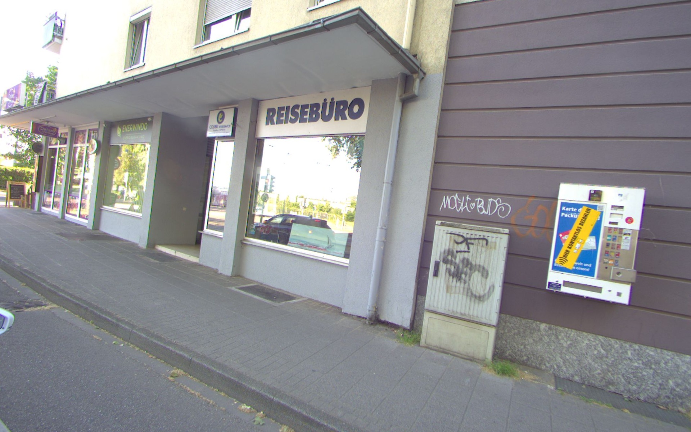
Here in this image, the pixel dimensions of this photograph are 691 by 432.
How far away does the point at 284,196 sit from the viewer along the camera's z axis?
353 inches

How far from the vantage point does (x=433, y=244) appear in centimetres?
430

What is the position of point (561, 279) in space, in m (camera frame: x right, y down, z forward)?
(2.09, 0.50, 3.45)

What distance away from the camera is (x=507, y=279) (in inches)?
151

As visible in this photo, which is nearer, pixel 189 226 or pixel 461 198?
pixel 461 198

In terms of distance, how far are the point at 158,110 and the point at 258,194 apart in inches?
153

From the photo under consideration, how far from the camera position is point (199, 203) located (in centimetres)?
940

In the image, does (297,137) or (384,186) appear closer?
(384,186)

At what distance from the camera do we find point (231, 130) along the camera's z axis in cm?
669

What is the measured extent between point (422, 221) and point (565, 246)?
1505mm

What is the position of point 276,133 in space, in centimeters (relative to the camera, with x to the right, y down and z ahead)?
(-123, -155, 618)

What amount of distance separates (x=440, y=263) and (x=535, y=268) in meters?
1.00

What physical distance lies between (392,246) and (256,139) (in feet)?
11.5

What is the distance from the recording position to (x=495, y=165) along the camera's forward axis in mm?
4031

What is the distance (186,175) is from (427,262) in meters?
7.14

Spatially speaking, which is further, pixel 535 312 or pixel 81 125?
pixel 81 125

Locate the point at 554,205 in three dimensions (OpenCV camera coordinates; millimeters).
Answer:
(2185, -201, 3735)

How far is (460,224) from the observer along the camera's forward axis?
4186 mm

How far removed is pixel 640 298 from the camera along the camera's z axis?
11.0 feet

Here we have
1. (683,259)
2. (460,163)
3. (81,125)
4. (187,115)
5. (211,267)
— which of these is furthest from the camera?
(81,125)

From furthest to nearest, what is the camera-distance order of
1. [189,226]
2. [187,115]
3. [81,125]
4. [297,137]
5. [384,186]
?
[81,125] > [189,226] > [187,115] > [297,137] > [384,186]

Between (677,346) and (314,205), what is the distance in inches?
328

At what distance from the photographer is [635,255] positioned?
319cm
